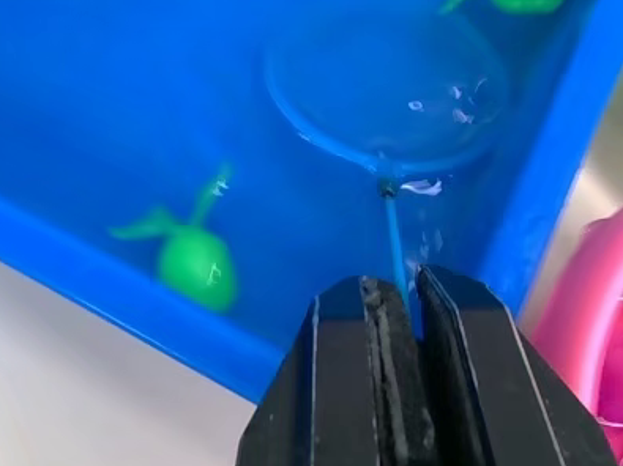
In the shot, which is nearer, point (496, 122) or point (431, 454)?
point (431, 454)

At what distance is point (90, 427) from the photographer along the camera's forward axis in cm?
17.7

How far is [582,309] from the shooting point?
0.096m

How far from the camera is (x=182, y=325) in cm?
10.3

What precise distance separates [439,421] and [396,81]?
0.134 m

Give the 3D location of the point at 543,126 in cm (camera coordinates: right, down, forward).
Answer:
(4.4, -2.0, 11.5)

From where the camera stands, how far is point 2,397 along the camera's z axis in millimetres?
183

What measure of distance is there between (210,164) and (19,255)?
0.257 feet

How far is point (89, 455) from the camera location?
0.175m

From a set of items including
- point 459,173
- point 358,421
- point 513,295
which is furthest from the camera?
point 459,173

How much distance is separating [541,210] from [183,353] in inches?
2.65

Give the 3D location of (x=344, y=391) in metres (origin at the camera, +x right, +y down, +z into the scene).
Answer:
(0.003, 0.016, 0.062)

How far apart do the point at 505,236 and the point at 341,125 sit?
8.2cm

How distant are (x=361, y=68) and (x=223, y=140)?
0.153ft

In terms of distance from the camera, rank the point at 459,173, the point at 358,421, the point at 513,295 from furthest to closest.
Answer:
the point at 459,173
the point at 513,295
the point at 358,421

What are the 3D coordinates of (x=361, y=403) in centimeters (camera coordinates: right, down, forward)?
(0.5, 1.7, 6.1)

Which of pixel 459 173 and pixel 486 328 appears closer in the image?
pixel 486 328

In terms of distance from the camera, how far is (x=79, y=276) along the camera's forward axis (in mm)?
109

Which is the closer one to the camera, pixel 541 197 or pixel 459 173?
pixel 541 197

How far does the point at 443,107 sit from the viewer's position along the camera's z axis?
0.587 feet

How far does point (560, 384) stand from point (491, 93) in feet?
0.434

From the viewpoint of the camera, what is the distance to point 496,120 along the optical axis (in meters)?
0.177

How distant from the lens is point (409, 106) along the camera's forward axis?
18.0 centimetres
